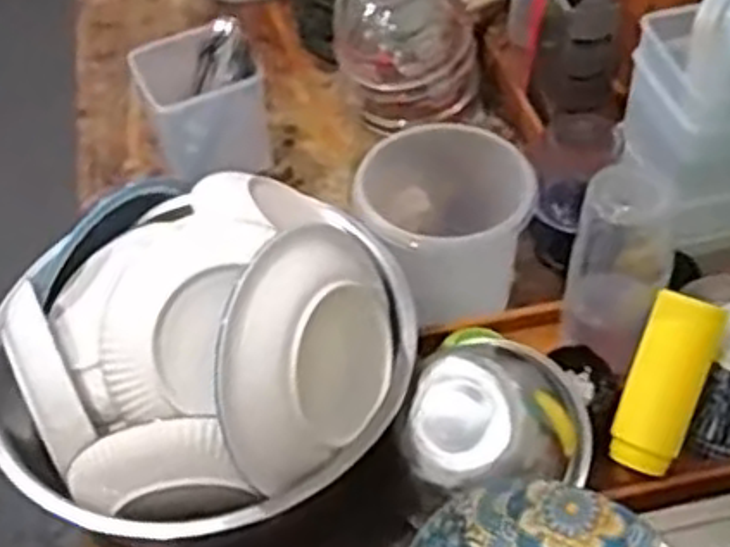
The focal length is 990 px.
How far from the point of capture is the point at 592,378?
918mm

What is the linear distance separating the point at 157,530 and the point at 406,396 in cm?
23.1

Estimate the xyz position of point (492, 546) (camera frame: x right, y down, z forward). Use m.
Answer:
(0.094, 0.202, 0.746)

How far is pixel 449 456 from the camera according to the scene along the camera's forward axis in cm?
80.7

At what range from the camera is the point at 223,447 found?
75.8 centimetres

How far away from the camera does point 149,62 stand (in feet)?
3.913

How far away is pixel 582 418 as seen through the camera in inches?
34.15

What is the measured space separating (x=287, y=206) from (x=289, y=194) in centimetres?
1.1

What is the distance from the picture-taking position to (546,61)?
117.5cm

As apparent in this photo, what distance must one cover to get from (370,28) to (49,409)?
25.82 inches

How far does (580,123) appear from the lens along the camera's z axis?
3.823ft

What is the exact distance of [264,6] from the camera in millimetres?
1500

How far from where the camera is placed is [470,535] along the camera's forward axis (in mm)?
746

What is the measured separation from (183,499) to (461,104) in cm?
67.1

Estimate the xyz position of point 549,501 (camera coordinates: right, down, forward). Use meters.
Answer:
(0.140, 0.173, 0.766)

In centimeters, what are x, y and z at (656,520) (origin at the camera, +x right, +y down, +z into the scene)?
(24.2, 20.4, 83.9)
